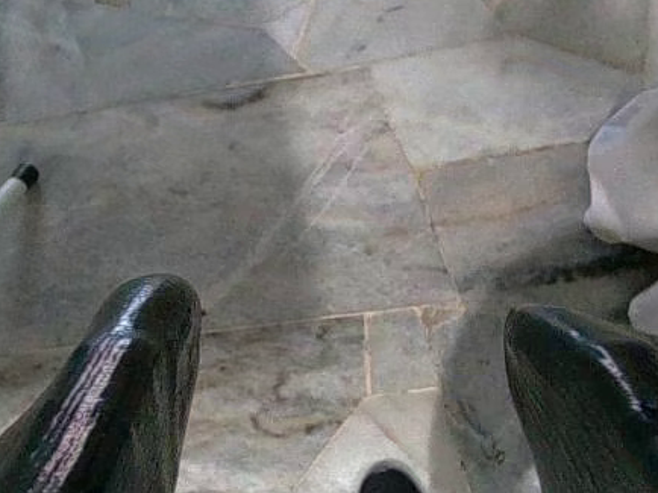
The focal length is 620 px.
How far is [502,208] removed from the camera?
707mm

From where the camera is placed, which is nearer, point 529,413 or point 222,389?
point 529,413

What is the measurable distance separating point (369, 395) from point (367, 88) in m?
0.373

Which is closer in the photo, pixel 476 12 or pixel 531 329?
pixel 531 329

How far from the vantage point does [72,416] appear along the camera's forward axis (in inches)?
2.36

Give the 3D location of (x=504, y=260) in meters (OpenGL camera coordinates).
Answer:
(0.195, -0.016, -0.688)

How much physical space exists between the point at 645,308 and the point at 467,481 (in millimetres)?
259

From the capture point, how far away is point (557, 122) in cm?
73.5

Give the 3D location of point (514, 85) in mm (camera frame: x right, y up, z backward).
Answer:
(224, 194, -754)

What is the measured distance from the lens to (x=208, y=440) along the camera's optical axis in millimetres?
656

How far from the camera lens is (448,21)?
0.788m

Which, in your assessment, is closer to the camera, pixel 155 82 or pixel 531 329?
pixel 531 329

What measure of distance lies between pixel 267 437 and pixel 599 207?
0.435 meters

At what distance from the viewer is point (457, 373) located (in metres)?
0.655

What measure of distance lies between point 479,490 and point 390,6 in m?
0.593

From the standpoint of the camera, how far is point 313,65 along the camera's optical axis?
2.580 feet

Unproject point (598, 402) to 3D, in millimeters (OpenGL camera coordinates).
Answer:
(32, -19, -72)

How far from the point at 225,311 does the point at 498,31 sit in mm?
482

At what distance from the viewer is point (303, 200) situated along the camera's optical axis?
731 mm

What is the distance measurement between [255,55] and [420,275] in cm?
35.8

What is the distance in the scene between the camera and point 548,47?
0.766 metres
